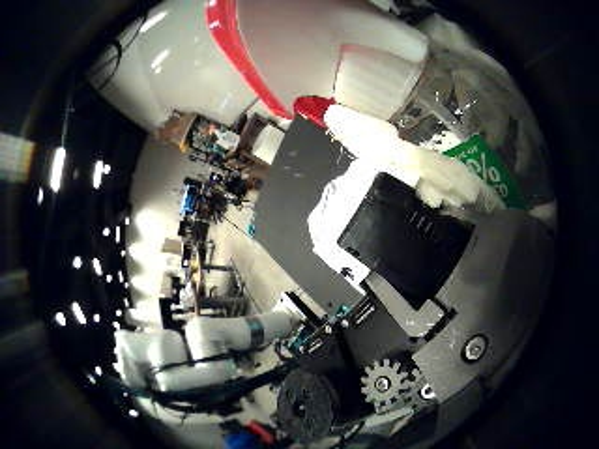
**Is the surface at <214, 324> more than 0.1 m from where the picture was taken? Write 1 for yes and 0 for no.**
1

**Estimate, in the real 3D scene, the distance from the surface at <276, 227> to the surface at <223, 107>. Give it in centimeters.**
approximately 156.9 cm

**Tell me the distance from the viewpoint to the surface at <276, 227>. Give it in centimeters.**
approximately 50.0 cm

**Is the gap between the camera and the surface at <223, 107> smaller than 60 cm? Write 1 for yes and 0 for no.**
0

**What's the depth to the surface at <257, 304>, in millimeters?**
approximately 1736 mm

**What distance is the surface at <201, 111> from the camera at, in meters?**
approximately 1.247 m

